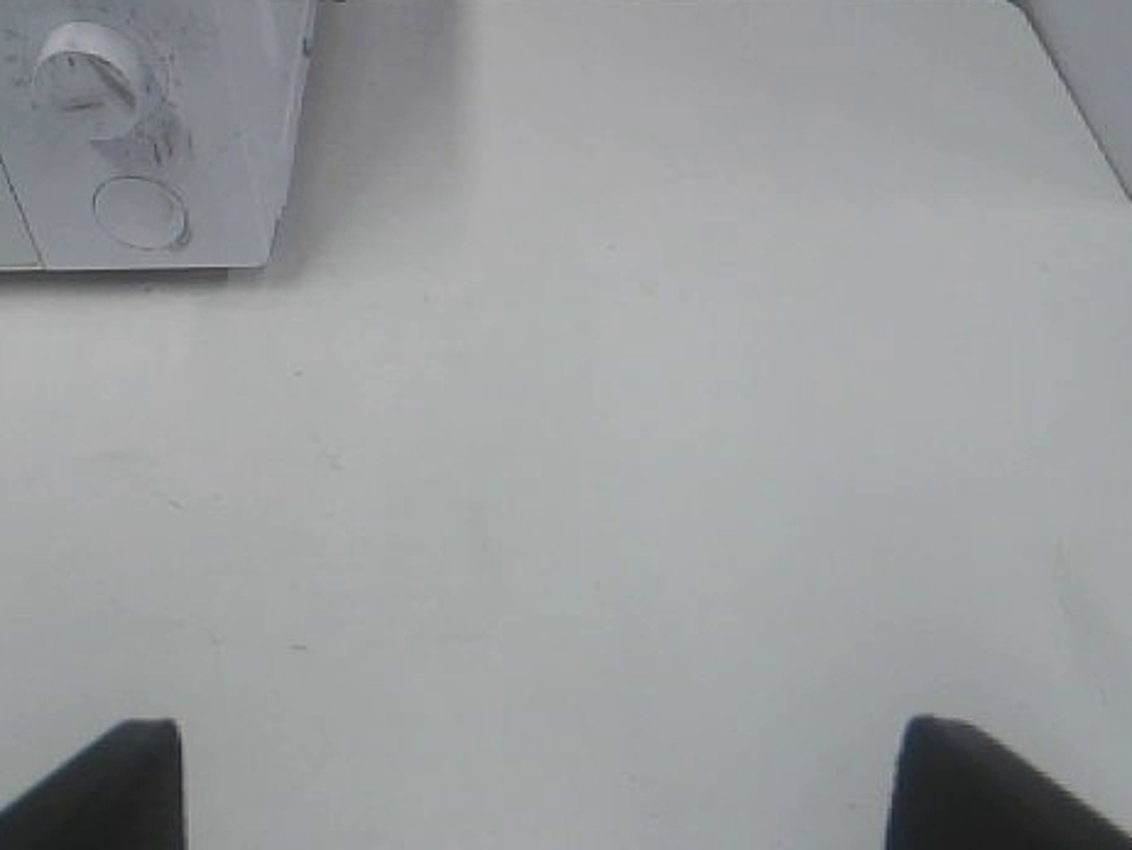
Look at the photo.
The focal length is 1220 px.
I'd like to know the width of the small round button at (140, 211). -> 3.4 centimeters.
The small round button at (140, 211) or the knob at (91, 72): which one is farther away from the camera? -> The small round button.
